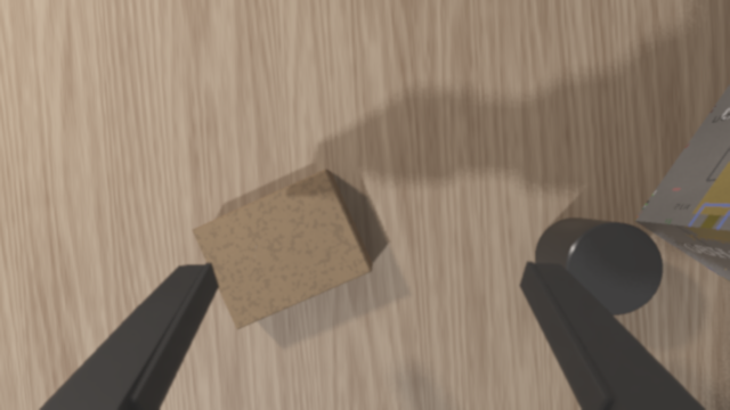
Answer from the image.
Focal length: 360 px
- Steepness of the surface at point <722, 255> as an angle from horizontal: 90°
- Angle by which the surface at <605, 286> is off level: 0°
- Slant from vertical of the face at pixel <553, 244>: 0°
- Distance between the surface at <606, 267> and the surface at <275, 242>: 13.4 cm
